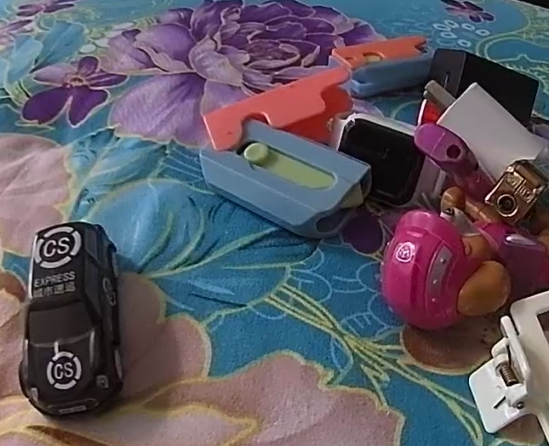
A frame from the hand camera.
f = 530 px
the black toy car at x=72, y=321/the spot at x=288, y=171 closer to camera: the black toy car at x=72, y=321
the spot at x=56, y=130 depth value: 27.0 centimeters
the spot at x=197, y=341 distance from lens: 17.2 centimeters
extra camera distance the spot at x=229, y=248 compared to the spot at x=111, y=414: 4.9 centimeters
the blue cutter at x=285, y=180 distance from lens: 20.8 centimeters
